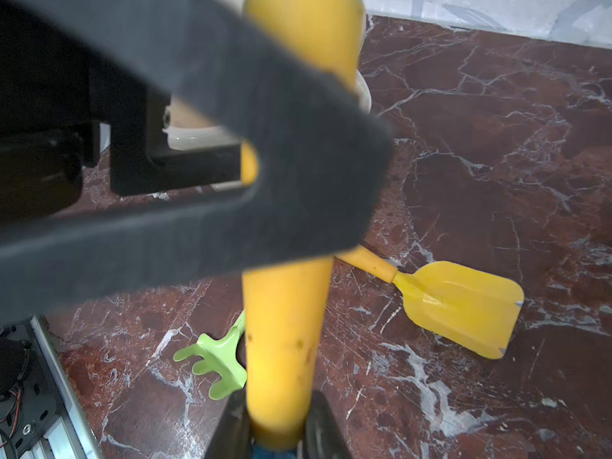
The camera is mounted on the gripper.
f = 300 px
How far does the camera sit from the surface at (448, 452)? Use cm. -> Roughly 25.6 centimetres
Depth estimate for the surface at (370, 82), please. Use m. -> Roughly 0.478 metres
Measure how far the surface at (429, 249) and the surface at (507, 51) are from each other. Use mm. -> Roughly 304 millimetres
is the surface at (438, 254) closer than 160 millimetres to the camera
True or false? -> False
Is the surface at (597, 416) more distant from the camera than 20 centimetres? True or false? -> True
